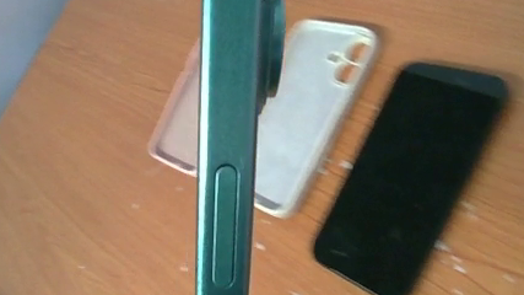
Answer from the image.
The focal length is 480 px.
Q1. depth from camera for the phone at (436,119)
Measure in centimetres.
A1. 29.4

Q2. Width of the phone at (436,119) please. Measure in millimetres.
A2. 67

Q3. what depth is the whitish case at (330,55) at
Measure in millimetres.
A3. 367

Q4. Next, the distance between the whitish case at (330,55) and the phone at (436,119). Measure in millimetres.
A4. 103

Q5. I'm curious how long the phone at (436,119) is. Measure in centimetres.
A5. 14.6

